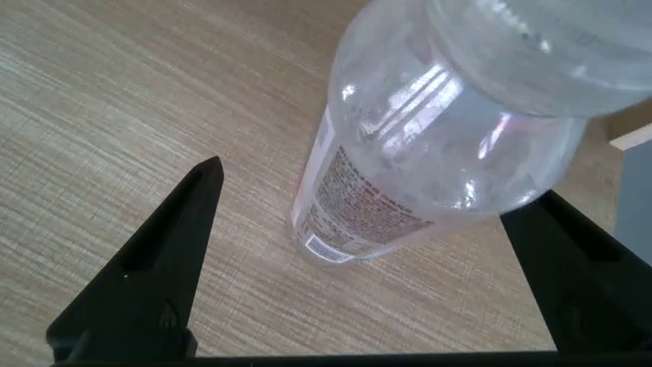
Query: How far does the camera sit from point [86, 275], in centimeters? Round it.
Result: 18 cm.
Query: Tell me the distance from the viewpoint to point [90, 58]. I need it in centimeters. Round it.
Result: Around 22 cm.
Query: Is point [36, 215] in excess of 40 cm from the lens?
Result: no
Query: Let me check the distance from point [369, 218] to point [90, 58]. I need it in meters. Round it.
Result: Just about 0.24 m.
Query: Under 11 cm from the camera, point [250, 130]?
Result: no
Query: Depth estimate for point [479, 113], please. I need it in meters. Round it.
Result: 0.06 m from the camera.
